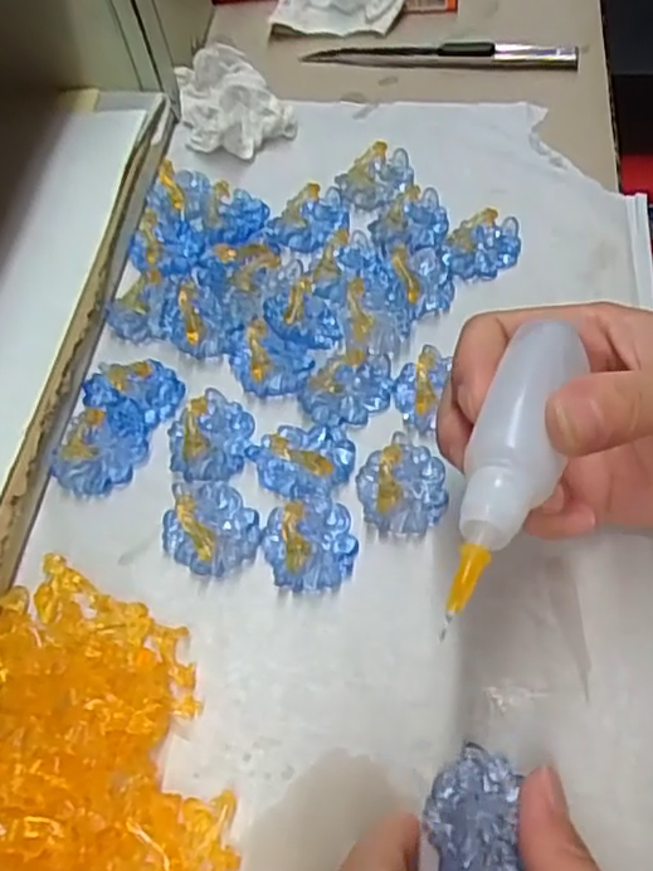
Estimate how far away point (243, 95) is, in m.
0.36
